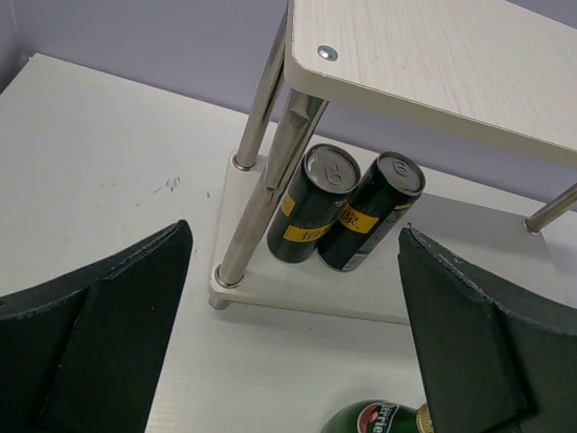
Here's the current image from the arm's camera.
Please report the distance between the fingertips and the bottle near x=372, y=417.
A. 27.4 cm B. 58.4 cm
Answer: A
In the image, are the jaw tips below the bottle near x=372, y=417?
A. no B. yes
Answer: A
